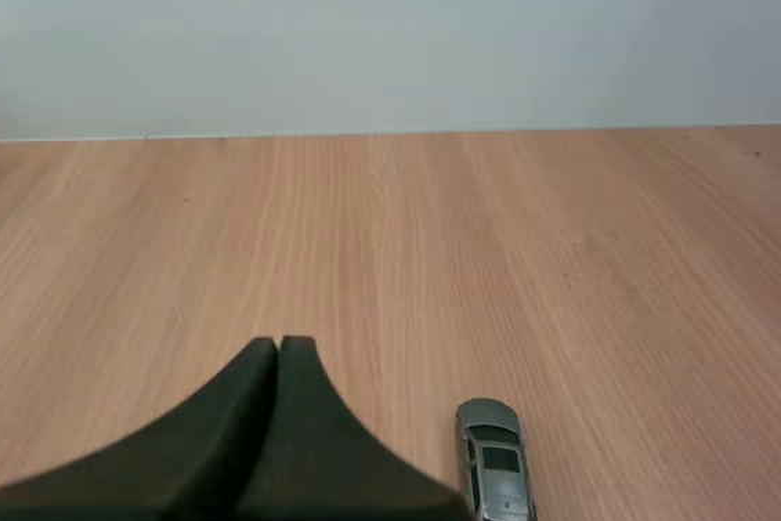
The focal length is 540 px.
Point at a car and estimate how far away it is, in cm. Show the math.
Location: (496, 487)
Endpoints: (462, 476), (525, 464)
Apparent size = √((525 − 462)² + (476 − 464)²) = 64 px
Physical size ≈ 2.4 cm
Distance from the camera = focal length × physical size / apparent size = 540 × 2.4 / 64 = 20.2 cm
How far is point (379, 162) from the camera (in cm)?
44.0
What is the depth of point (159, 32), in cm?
43.4
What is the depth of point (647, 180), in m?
0.408
